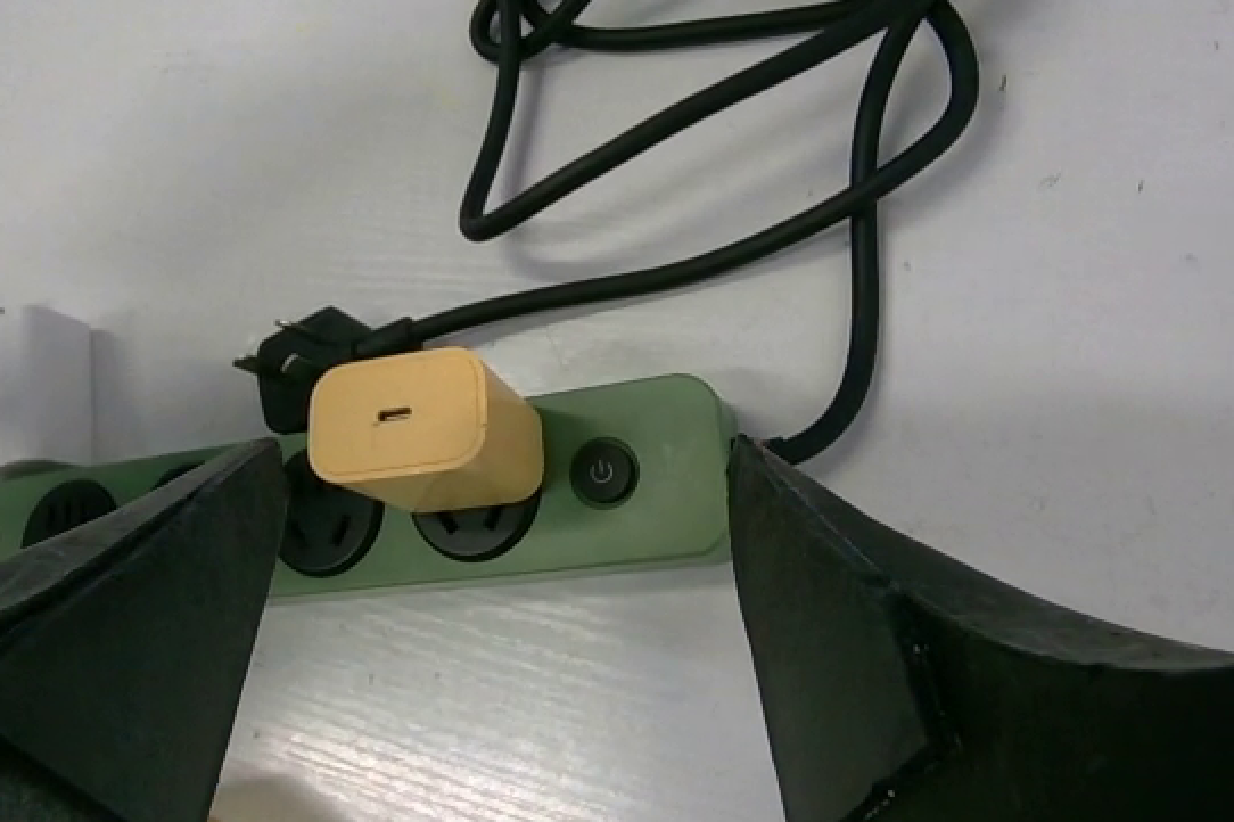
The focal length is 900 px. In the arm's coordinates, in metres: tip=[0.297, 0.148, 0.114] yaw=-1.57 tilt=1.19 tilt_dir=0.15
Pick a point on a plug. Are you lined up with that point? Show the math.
Plug: pixel (420, 431)
Spot straight below the gripper: (627, 517)
Error right in the image ≈ -0.032 m
Error up in the image ≈ 0.014 m
Image right, in the arm's axes = (cos(yaw), sin(yaw)) = (cos(-1.57), sin(-1.57)) = (0.001, -1.000)
Image up, in the arm's axes = (-sin(yaw), cos(yaw)) = (1.000, 0.001)
Move = error right * image right + error up * image up = -0.032 * (0.001, -1.000) + 0.014 * (1.000, 0.001) = (0.014, 0.032) m
Goal = tip + move = (0.297, 0.148) + (0.014, 0.032) = (0.311, 0.180) m
Length of the move = sqrt(0.014^2 + 0.032^2) = 0.035 m
Lined up (within 0.02 m)? 0.035 >= 0.02, so no
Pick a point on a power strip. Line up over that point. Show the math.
Power strip: pixel (679, 504)
Spot straight below the gripper: (627, 517)
Error right in the image ≈ 0.013 m
Error up in the image ≈ 0.003 m
Image right, in the arm's axes = (cos(yaw), sin(yaw)) = (cos(-1.57), sin(-1.57)) = (0.001, -1.000)
Image up, in the arm's axes = (-sin(yaw), cos(yaw)) = (1.000, 0.001)
Move = error right * image right + error up * image up = 0.013 * (0.001, -1.000) + 0.003 * (1.000, 0.001) = (0.003, -0.013) m
Goal = tip + move = (0.297, 0.148) + (0.003, -0.013) = (0.300, 0.135) m
Length of the move = sqrt(0.003^2 + (-0.013)^2) = 0.013 m
Lined up before the move (within 0.02 m)? 0.013 < 0.02, so yes
